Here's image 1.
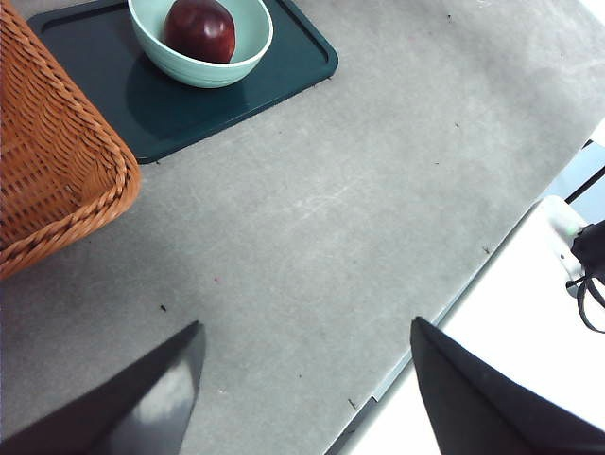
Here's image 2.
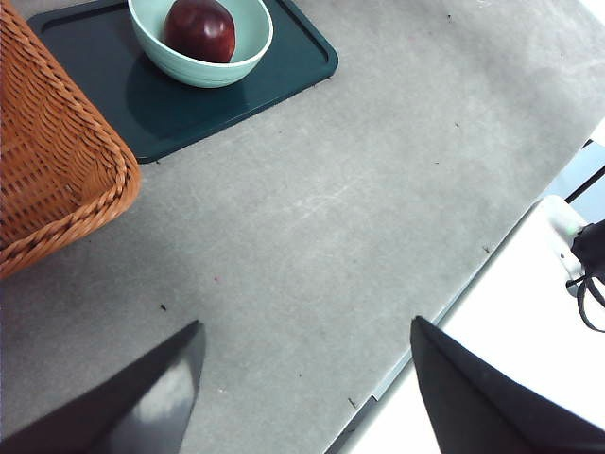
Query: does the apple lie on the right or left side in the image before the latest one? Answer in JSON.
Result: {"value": "left"}
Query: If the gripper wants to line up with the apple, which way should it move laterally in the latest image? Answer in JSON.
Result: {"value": "left"}
